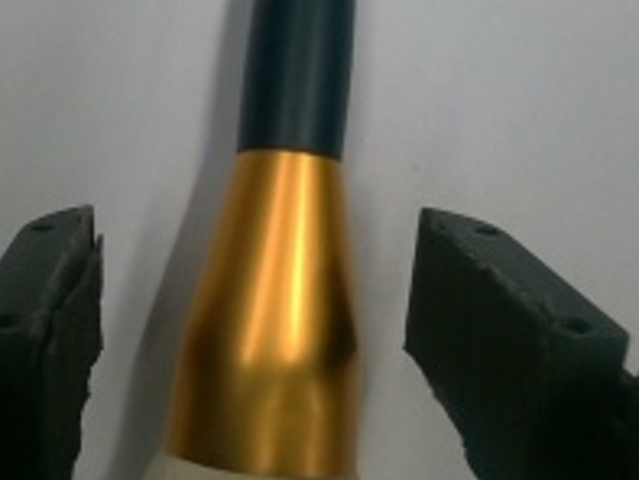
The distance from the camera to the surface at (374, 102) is 5 inches.
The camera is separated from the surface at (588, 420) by 3 inches.
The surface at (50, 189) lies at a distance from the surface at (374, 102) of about 2 inches.
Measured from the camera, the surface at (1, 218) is 5 inches away.
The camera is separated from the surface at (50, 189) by 5 inches.
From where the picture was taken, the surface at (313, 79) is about 4 inches away.
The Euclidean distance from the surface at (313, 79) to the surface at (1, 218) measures 2 inches.
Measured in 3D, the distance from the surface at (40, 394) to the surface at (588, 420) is 2 inches.
